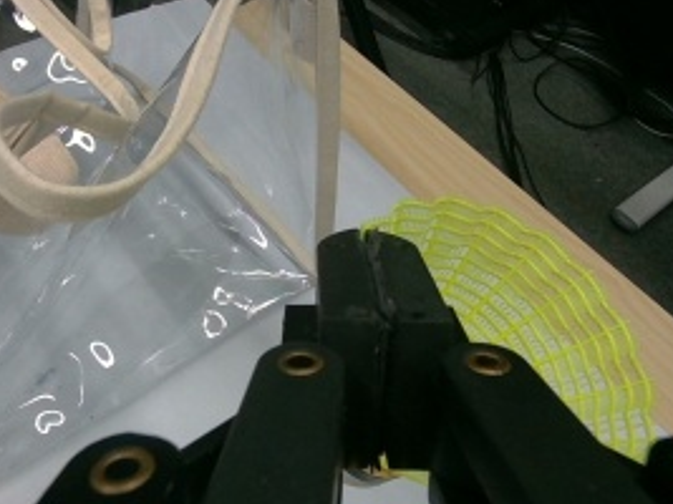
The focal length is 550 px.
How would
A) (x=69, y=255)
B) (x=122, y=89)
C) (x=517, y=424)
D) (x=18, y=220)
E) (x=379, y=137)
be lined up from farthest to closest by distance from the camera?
(x=379, y=137)
(x=69, y=255)
(x=122, y=89)
(x=18, y=220)
(x=517, y=424)

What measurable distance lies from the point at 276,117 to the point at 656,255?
1163 millimetres

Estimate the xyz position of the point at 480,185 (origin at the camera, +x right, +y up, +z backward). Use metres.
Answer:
(0.112, 0.052, -0.431)

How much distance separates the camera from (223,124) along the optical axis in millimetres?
393

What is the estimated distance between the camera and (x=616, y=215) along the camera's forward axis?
129.4 cm

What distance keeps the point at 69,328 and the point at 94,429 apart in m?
0.058

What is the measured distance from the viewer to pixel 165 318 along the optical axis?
0.302 metres

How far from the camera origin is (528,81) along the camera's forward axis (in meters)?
1.572

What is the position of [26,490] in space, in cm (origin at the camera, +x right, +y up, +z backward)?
(-14.1, -10.8, -24.4)

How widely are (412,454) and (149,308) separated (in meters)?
0.248

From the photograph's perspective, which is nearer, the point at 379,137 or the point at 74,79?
the point at 74,79

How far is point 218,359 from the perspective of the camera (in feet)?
0.965

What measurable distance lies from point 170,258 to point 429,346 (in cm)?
26.8

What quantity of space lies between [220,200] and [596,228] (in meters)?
1.158

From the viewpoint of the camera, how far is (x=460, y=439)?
0.225ft

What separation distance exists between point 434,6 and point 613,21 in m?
0.519

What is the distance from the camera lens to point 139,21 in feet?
1.469

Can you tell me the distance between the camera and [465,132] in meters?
1.429

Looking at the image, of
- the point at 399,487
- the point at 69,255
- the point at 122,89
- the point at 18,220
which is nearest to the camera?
the point at 18,220

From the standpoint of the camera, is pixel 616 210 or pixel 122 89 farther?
pixel 616 210

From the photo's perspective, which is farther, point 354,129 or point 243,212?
point 354,129

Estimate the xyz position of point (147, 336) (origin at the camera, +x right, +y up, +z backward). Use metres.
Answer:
(-0.103, -0.046, -0.295)

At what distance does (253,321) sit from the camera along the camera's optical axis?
1.018 ft
